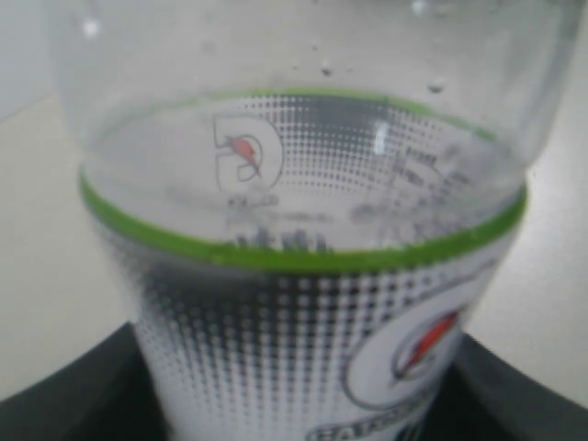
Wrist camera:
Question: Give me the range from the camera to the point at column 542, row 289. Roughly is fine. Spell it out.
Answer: Twenty-one centimetres.

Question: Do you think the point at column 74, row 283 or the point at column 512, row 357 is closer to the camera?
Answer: The point at column 512, row 357.

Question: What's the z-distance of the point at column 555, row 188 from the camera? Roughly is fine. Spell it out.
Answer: Twenty-seven centimetres.

